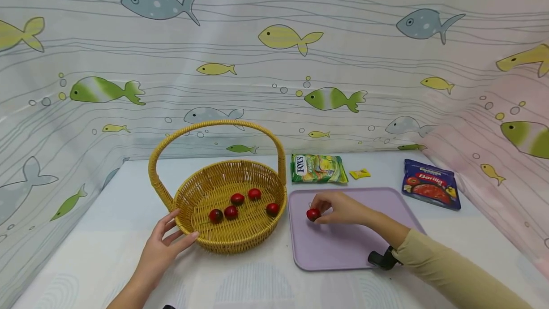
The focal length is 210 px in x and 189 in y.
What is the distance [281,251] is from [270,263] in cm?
3.5

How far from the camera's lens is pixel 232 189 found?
579 mm

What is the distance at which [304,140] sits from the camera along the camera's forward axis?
65.7 centimetres

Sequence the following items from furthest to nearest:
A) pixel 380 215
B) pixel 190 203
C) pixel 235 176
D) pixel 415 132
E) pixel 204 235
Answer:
pixel 415 132, pixel 235 176, pixel 190 203, pixel 204 235, pixel 380 215

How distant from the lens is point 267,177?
562 mm

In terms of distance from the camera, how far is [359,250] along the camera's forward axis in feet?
1.46

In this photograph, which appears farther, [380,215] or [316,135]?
[316,135]

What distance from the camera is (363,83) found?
555 millimetres

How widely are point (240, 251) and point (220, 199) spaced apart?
0.16 meters

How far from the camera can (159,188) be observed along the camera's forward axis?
1.273ft

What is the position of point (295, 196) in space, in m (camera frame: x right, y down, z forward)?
(0.057, 0.124, 0.559)

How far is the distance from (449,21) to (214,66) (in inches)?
22.34

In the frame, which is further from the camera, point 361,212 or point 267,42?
point 267,42

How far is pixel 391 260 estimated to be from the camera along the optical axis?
379 millimetres

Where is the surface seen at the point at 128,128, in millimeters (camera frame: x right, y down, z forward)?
(-408, -80, 591)

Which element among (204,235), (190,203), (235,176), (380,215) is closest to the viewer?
(380,215)

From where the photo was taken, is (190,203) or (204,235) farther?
(190,203)

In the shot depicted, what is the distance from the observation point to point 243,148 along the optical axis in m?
0.68

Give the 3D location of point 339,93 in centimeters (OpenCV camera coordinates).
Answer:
(17.9, -18.5, 57.2)

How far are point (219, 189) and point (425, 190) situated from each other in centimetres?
55.3

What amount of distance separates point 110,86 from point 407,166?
0.86 m

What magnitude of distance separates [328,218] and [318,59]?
41.9cm

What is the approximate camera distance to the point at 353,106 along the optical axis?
1.955 feet
